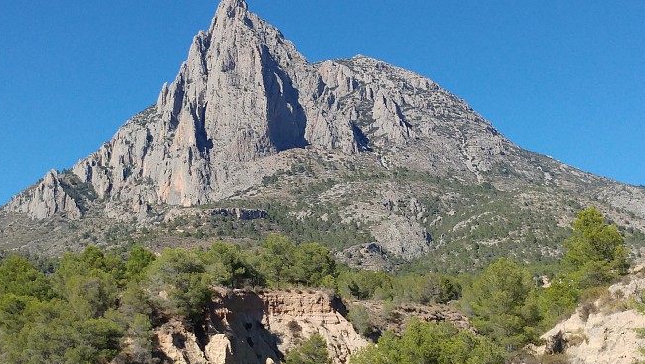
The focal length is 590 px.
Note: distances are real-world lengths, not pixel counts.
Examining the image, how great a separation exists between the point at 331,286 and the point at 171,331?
30.3 m

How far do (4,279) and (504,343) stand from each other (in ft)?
151

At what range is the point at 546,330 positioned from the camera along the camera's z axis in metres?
39.4

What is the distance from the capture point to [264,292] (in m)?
62.7

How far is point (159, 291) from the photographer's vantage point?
47811 millimetres

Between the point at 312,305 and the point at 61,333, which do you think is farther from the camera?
the point at 312,305

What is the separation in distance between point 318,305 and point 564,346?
33.9 meters

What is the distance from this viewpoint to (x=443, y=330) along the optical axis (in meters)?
33.0

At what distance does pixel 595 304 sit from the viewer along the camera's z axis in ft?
114

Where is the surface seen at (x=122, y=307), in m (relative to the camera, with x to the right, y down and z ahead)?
(-14.83, 9.28, 43.84)

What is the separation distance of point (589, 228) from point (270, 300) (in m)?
32.5

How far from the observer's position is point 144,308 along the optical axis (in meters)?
44.2

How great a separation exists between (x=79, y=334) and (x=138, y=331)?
5.68m

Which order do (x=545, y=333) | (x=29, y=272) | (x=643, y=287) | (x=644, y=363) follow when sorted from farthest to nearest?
(x=29, y=272) → (x=545, y=333) → (x=643, y=287) → (x=644, y=363)

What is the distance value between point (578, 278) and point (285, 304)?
30976mm

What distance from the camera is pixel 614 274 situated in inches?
1546

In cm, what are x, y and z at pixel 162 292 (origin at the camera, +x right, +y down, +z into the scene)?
(-1302, 901, 4819)

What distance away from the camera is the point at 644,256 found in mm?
43817

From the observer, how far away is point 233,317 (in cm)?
5330

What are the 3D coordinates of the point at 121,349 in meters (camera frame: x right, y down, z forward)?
(-13.53, 11.27, 39.87)

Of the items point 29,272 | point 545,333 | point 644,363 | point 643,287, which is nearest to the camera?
point 644,363

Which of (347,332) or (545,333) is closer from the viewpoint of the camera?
(545,333)

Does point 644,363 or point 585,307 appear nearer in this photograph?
point 644,363
